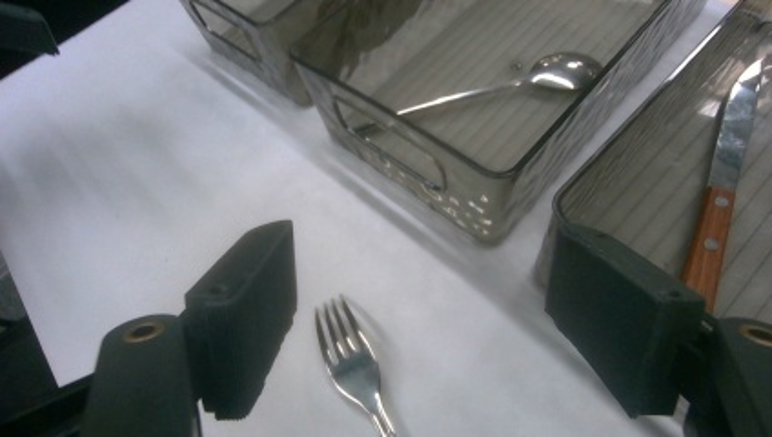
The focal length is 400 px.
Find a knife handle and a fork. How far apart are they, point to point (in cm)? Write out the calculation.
Knife handle: at (700, 275), depth ≈ 19.4 cm
Fork: at (346, 352), depth ≈ 20.6 cm
Offset in the image plane ≈ 18.0 cm
Depth offset = 20.6 − 19.4 = 1.2 cm
Distance = √(offset in the image plane² + depth offset²) = √(18.0² + 1.2²) = 18.0 cm
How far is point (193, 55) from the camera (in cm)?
37.5
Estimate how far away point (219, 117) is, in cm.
32.8
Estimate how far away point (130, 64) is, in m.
0.386
